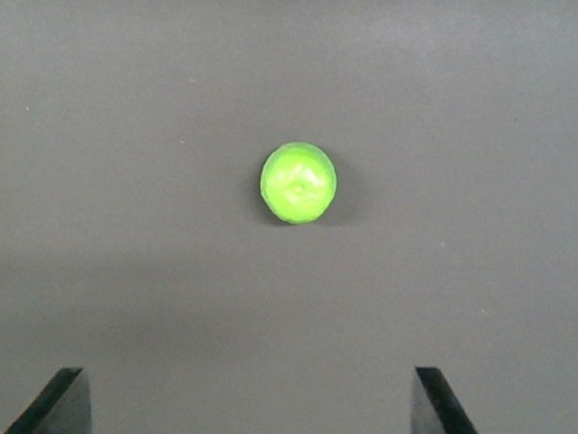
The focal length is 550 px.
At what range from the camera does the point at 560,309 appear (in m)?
0.589

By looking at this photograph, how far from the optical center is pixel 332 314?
1.939ft

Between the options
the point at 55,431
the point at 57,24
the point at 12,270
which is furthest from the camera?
the point at 12,270

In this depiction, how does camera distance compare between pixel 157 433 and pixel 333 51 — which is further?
pixel 157 433

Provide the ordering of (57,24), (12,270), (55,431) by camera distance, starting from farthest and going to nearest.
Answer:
(12,270), (57,24), (55,431)

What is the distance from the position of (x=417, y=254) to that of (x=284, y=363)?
0.608ft

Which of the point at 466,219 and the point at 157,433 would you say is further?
the point at 157,433

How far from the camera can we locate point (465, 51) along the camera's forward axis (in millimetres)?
537

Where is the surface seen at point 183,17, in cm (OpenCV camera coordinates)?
(-10.4, -19.7, 53.1)

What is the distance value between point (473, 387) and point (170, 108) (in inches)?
17.31

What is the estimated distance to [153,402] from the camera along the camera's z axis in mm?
612

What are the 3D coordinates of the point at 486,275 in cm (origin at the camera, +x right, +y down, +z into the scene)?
(20.7, 6.1, 58.2)

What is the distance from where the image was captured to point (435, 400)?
130mm

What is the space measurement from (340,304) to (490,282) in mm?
159

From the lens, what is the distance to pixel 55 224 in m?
0.573

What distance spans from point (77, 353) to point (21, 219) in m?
0.159

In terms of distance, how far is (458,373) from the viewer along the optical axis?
23.75 inches

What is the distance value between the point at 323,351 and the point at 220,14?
365mm

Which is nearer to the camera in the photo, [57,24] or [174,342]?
[57,24]

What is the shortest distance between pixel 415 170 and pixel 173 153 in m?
0.248

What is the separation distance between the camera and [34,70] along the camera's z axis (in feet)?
1.777

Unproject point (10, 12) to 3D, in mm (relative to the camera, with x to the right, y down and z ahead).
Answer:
(-279, -205, 530)

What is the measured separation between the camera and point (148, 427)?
0.618m
